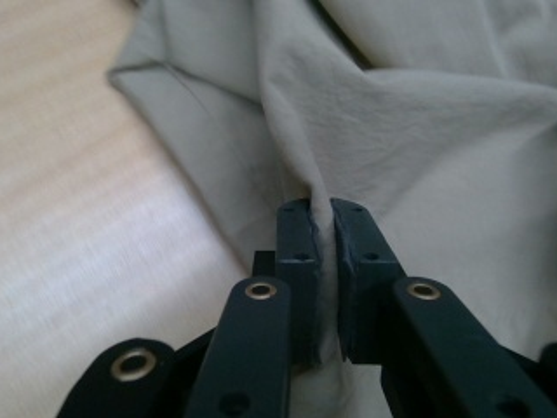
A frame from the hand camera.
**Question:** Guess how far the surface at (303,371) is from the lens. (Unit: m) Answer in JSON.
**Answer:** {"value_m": 0.087}

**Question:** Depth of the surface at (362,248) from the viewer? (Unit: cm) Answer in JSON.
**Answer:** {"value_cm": 8.3}

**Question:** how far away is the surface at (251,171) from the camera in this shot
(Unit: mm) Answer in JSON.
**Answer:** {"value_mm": 124}

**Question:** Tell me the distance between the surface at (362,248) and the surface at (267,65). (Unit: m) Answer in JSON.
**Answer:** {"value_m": 0.072}

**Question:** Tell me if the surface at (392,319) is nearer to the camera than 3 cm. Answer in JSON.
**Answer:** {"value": false}

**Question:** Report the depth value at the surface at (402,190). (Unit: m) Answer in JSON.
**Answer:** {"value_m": 0.125}

